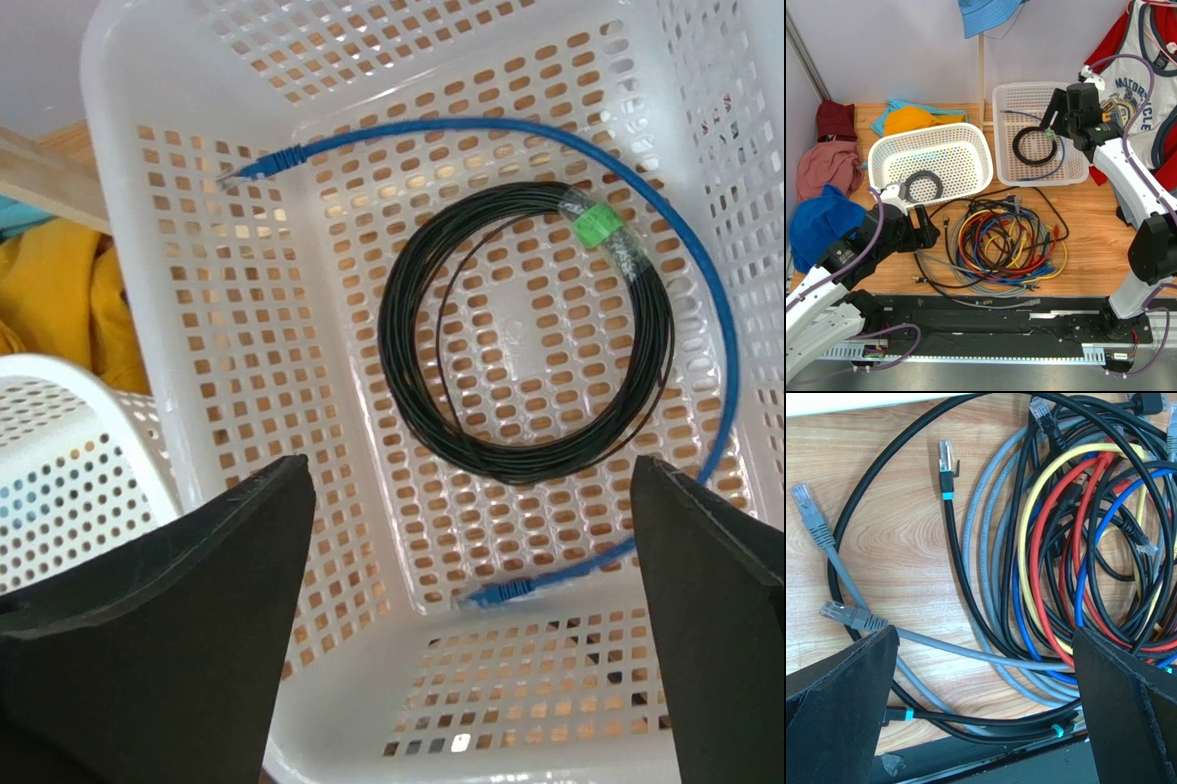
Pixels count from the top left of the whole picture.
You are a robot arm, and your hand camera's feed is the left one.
Which one is less deep in the scene, the green tag near column 600, row 225 or the black coil near column 404, row 353?
the green tag
Where along the depth axis is the spot at column 606, row 314, counting from the camera? (in millimetres) A rough figure will do.
331 millimetres
closer to camera: the spot at column 201, row 651 or the spot at column 528, row 216?
the spot at column 201, row 651
Can you tell how far the spot at column 643, row 241 is from the camera? (in millimetres) A rough figure will do.
316 millimetres
Could you check if the spot at column 101, row 386 is closer to the camera than 200 millimetres?
no
Estimate the camera's range to the spot at column 616, row 61. (in millimetres) A rough figure will do.
320 millimetres
Find the depth of the spot at column 16, row 486. (in millimetres) A rough figure will do.
472 millimetres
